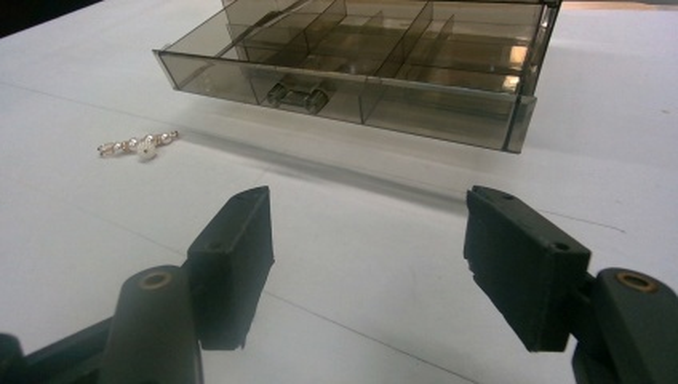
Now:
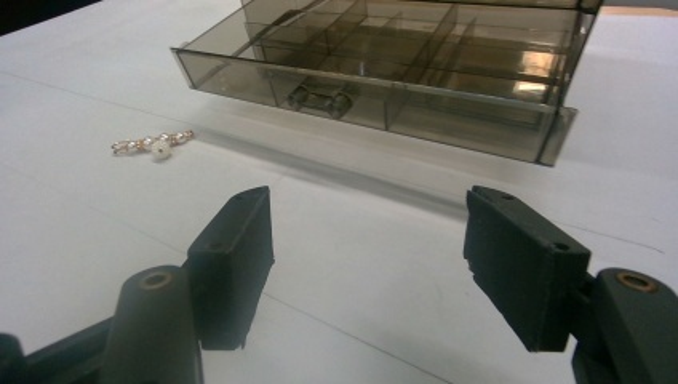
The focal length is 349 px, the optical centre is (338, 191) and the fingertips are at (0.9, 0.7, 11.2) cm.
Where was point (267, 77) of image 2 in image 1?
[250, 77]
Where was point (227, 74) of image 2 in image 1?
[211, 75]
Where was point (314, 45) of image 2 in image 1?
[293, 44]
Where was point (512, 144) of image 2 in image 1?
[480, 133]
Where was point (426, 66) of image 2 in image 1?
[401, 62]
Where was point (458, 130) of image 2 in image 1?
[431, 122]
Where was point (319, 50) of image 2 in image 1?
[298, 49]
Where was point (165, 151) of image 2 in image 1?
[150, 151]
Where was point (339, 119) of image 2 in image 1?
[316, 114]
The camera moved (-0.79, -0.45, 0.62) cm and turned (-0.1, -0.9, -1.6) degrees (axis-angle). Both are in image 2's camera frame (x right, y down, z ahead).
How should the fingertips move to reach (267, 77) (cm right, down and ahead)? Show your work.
Same point in image 1: (250, 77)
Lens distortion: small
Without the rotation = (250, 77) rotated by (0.1, 0.9, 1.6) degrees = (259, 74)
Disparity in x = 259 - 267 = -8 px, too small to triangulate
Depth by eye ~ 19.8 cm
Right of the camera = (x - centre x) * depth / focal length = (267 - 338) * 19.8 / 349 = -4.0 cm
Down from the camera = (y - centre y) * depth / focal length = (77 - 191) * 19.8 / 349 = -6.5 cm
From the fingertips = (right, down, depth) - fingertips = (-4.0, -6.5, 19.8) - (0.9, 0.7, 11.2) = (-4.9, -7.2, 8.6) cm
Between the fingers? no
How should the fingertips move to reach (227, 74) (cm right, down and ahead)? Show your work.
Same point in image 1: (211, 75)
Lens distortion: small
Without the rotation = (211, 75) rotated by (0.1, 0.9, 1.6) degrees = (220, 72)
Disparity in x = 220 - 227 = -7 px, too small to triangulate
Depth by eye ~ 21.3 cm
Right of the camera = (x - centre x) * depth / focal length = (227 - 338) * 21.3 / 349 = -6.8 cm
Down from the camera = (y - centre y) * depth / focal length = (74 - 191) * 21.3 / 349 = -7.1 cm
From the fingertips = (right, down, depth) - fingertips = (-6.8, -7.1, 21.3) - (0.9, 0.7, 11.2) = (-7.7, -7.8, 10.1) cm
Between the fingers? no
